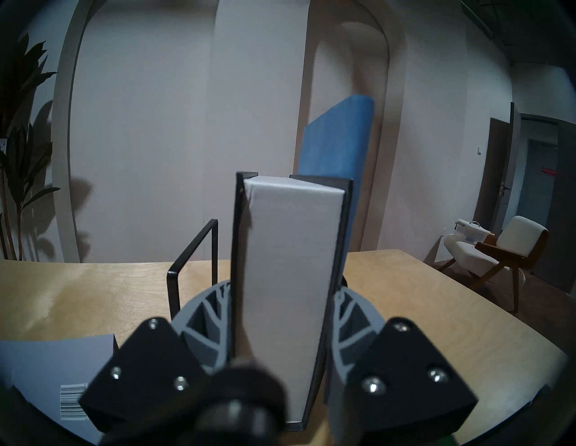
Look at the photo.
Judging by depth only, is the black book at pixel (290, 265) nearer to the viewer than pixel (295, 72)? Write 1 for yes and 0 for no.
1
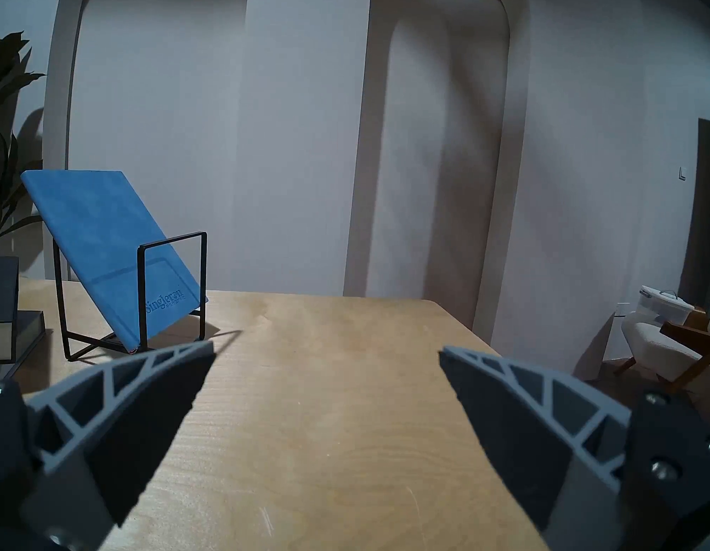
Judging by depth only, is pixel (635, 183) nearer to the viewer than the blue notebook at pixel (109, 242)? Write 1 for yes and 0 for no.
0
